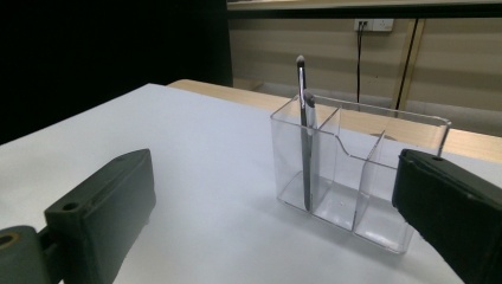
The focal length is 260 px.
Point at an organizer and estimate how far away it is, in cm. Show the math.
Location: (361, 136)
Endpoints: (326, 220), (366, 105)
Size in the image = sqrt((366 - 326)^2 + (220 - 105)^2) = 122 px
True size ≈ 11.3 cm
Depth = focal length * true size / size in the image = 260 * 11.3 / 122 = 24.1 cm
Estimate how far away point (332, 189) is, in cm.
22.3
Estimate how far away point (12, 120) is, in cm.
69.2
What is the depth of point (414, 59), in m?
1.200
